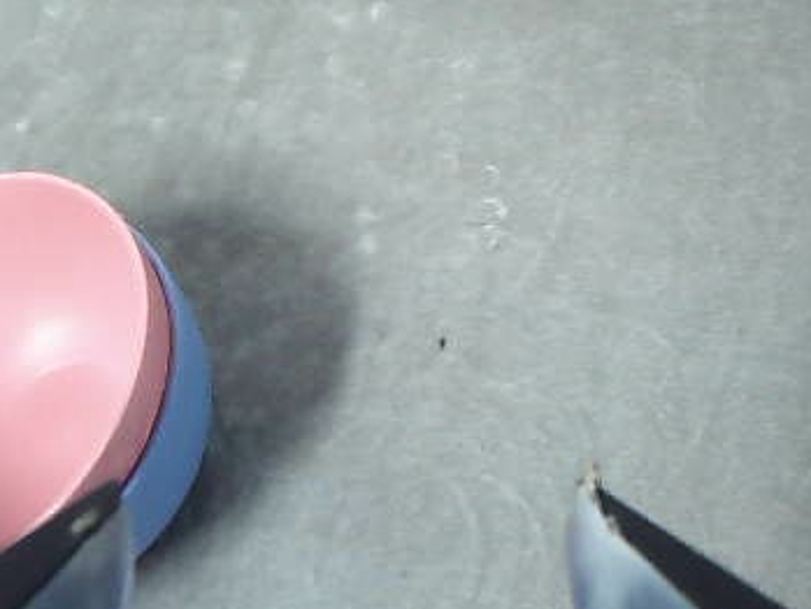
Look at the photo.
So, is the blue bowl seen at (x=154, y=493) currently left of my fingers? (Y/N) Y
fingertips short of the blue bowl seen at (x=154, y=493) after moving the gripper 300 millimeters forward? (Y/N) N
